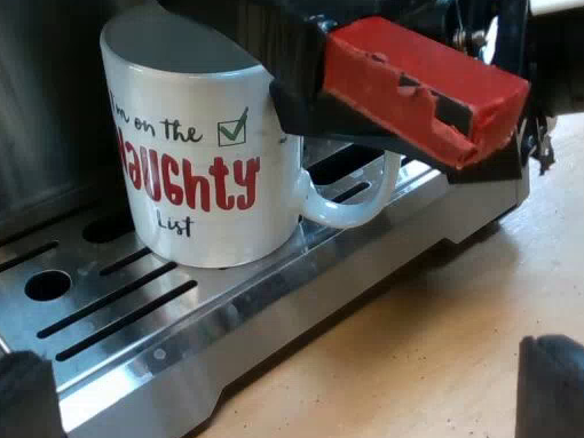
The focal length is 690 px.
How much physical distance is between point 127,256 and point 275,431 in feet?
0.339

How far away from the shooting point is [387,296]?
377 mm

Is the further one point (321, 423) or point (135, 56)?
point (321, 423)

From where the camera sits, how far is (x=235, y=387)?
32.8 cm

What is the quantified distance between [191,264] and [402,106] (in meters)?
0.170

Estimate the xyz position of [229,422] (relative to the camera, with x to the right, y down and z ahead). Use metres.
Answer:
(-0.028, 0.093, 0.312)

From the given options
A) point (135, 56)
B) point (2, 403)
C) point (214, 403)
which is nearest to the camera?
point (2, 403)

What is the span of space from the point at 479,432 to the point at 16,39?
26.5 centimetres

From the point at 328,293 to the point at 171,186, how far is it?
0.314 feet

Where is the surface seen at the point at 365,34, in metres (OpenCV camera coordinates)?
(0.018, -0.045, 0.171)

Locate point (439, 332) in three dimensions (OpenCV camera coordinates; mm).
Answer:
(75, 58, 358)

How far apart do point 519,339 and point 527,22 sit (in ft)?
0.596

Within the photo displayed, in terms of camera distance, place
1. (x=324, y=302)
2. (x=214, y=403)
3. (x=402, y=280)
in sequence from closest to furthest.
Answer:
(x=214, y=403) < (x=324, y=302) < (x=402, y=280)

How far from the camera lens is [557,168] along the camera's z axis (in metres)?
0.475

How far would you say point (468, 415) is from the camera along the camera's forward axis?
318mm

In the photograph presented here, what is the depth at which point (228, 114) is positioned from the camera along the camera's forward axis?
26.0 cm

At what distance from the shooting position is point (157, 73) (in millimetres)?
249

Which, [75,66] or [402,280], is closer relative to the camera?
[75,66]

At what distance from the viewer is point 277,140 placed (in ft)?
0.919

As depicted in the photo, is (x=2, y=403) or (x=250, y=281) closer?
(x=2, y=403)

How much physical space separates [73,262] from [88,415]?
82 millimetres

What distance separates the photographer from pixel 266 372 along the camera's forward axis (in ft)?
1.099

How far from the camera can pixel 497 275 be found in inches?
15.42
